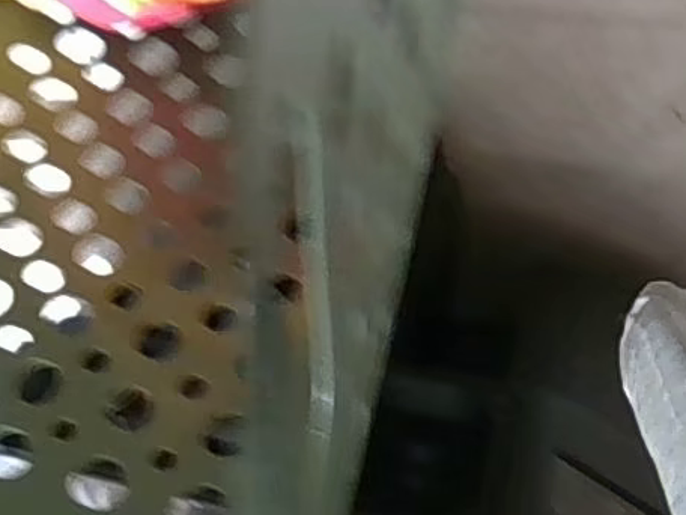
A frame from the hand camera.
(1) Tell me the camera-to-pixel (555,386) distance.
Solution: Roughly 42.3 cm.
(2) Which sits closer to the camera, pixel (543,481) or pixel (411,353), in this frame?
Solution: It's pixel (543,481).
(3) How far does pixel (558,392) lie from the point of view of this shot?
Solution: 42.1 cm from the camera.
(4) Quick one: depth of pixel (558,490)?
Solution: About 39.4 cm.
